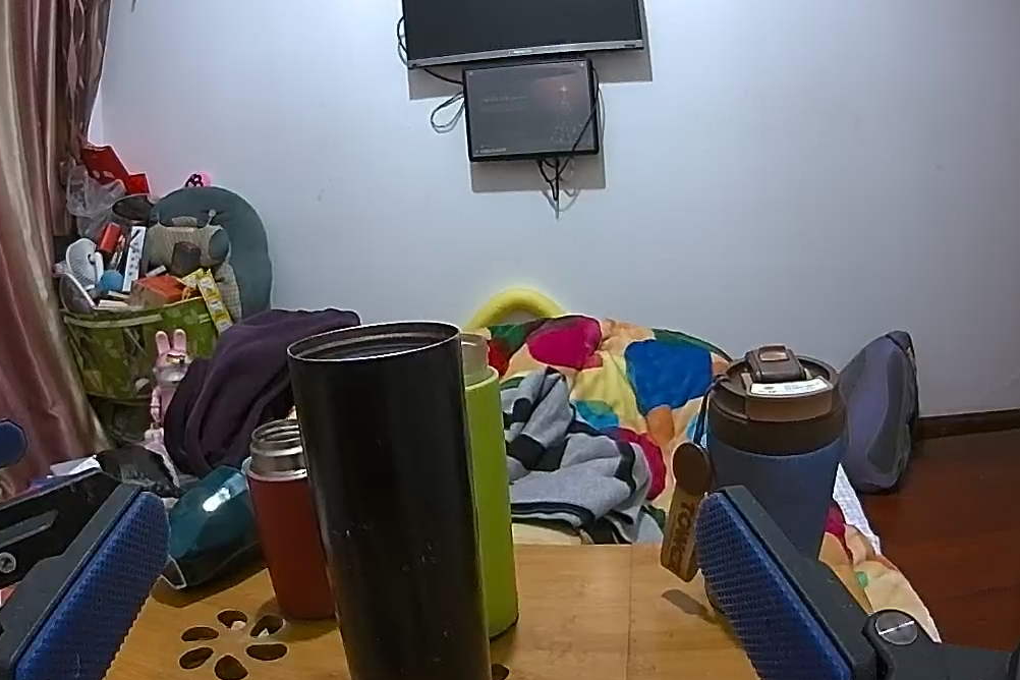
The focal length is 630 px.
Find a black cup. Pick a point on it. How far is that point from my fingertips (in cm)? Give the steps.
Where the fingertips would meet: at (431, 491), depth ≈ 12.9 cm
Black cup: at (381, 393), depth ≈ 20.1 cm
Ahead = object depth − fingertip depth = 20.1 − 12.9 = 7.2 cm
Right of the fingertips ≈ -1.6 cm
Down from the fingertips ≈ -1.2 cm
Distance = √(ahead² + right² + down²) = √(7.2² + (-1.6)² + (-1.2)²) = 7.5 cm
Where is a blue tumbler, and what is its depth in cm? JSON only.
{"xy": [777, 415], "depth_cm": 27.9}
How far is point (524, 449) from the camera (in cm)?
81.5
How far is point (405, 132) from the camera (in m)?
1.99
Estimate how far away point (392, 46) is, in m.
1.93
